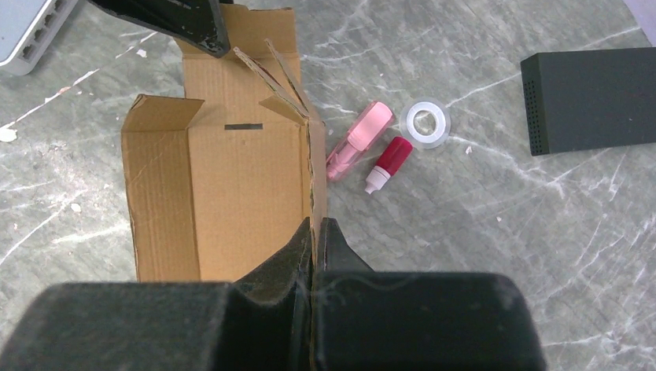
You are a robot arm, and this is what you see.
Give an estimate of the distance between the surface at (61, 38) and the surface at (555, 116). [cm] 45.1 centimetres
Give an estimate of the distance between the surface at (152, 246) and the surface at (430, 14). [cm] 32.6 centimetres
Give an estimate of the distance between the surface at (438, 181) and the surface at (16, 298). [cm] 37.7 centimetres
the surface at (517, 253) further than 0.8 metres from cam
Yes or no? no
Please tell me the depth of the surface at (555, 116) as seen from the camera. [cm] 32.5 centimetres
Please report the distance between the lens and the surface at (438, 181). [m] 0.333 metres
